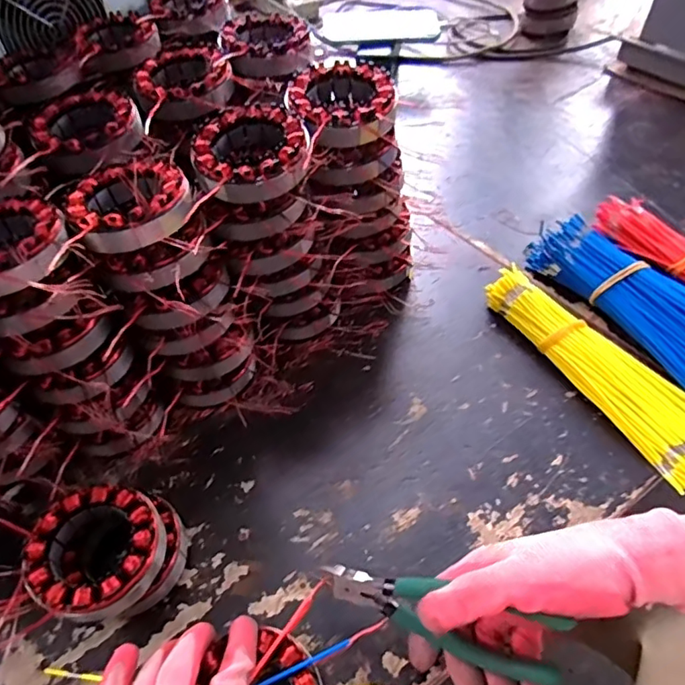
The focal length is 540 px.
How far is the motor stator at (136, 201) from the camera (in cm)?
38.4
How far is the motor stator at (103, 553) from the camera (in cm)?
36.3
